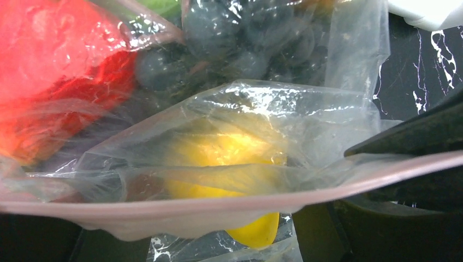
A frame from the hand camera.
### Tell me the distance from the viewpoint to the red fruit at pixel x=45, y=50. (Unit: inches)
3.0

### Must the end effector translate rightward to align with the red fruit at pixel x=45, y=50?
no

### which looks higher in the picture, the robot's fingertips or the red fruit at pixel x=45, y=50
the red fruit at pixel x=45, y=50

